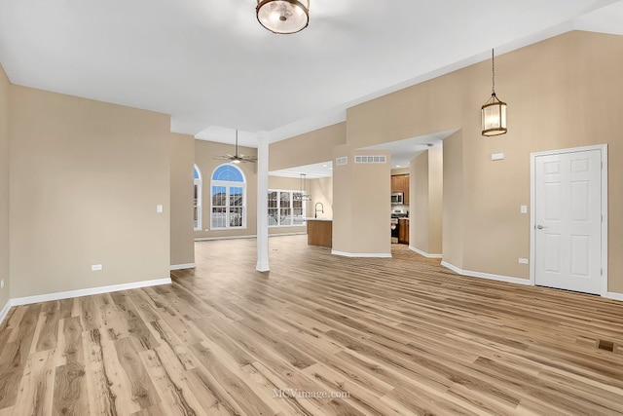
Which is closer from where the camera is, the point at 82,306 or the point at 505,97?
the point at 82,306

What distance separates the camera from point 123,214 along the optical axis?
454 centimetres

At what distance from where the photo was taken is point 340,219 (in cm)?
770

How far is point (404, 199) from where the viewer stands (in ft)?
35.6

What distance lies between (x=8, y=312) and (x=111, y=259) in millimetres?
1206

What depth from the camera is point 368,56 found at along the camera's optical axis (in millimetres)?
3131

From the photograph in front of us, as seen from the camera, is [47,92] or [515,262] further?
[515,262]

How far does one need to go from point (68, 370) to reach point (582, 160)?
6412 millimetres

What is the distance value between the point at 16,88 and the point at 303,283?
15.6 feet

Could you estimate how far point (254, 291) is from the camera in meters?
4.35

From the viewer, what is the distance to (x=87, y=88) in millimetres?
3889

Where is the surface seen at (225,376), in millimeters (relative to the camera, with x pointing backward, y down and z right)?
(-2158, 1239, -634)

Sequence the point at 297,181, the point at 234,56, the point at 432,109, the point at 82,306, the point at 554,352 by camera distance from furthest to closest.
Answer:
the point at 297,181, the point at 432,109, the point at 82,306, the point at 234,56, the point at 554,352

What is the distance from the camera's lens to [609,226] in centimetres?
402

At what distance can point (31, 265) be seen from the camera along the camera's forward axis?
386 centimetres

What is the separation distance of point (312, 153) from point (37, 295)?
729 centimetres

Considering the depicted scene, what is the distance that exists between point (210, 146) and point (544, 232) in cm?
1061

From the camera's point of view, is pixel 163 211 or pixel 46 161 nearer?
pixel 46 161

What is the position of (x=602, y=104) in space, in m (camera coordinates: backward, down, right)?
(-4.06, -1.43, 4.02)

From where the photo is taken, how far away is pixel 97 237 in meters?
4.34

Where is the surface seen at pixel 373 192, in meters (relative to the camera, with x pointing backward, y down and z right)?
(-7.32, -0.39, 1.54)

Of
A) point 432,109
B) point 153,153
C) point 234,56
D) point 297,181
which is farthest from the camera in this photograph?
point 297,181

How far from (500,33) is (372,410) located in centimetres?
333
